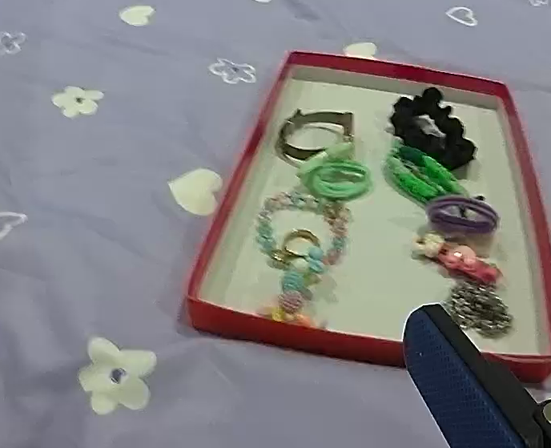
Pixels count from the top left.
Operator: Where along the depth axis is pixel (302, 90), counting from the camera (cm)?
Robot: I'd say 44.8 cm.
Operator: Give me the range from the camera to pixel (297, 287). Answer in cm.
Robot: Looks like 27.5 cm.
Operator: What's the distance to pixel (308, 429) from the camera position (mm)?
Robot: Its depth is about 224 mm.
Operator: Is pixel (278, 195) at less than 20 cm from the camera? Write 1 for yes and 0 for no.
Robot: 0
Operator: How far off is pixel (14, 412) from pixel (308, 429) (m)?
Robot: Roughly 0.151 m.
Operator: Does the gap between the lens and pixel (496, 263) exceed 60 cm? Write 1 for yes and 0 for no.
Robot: 0
